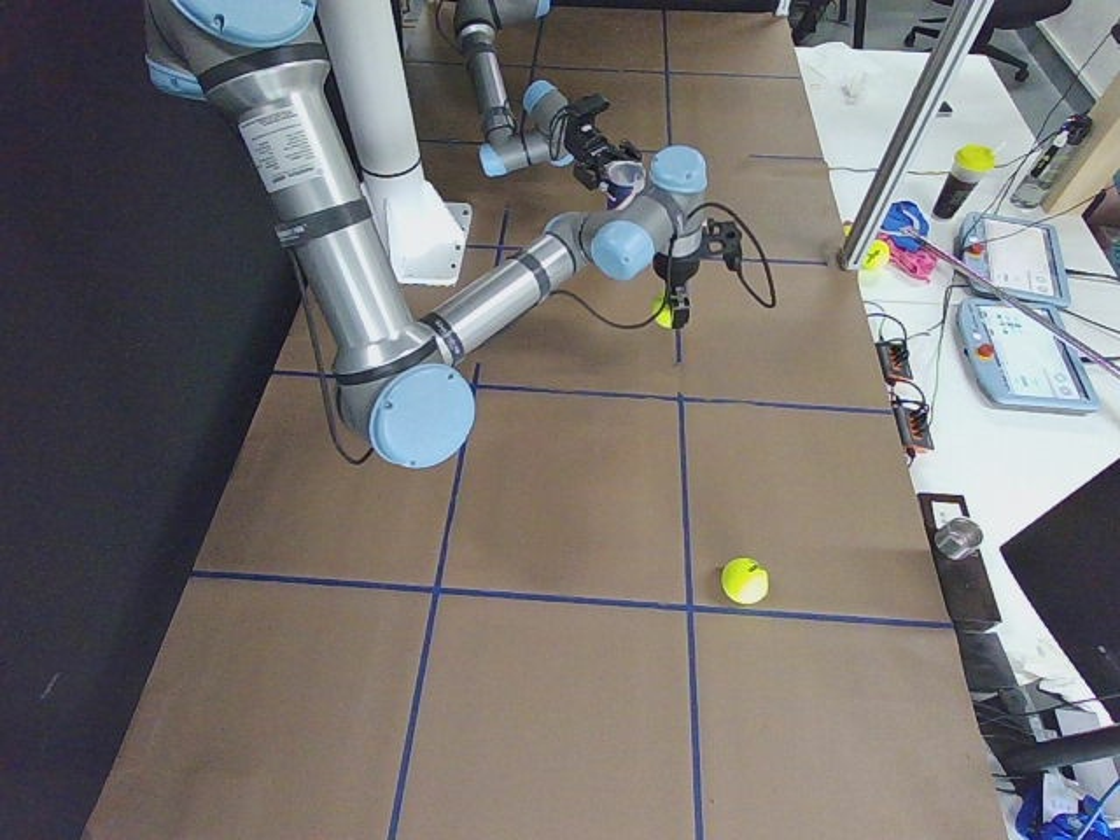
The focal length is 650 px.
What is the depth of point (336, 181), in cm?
61.3
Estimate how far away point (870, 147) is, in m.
1.89
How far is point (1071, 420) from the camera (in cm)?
133.5
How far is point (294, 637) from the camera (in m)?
0.98
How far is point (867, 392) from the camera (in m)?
1.25
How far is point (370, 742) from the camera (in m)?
0.90
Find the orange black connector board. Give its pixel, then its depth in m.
(910, 408), 1.297 m
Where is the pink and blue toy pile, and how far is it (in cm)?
(905, 224), 167.1 cm
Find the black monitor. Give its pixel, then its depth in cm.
(1066, 564), 88.9 cm
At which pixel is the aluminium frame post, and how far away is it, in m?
(860, 238), 1.363 m
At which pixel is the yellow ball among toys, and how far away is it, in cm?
(879, 254), 154.5 cm
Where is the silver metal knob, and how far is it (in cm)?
(959, 538), 108.7 cm
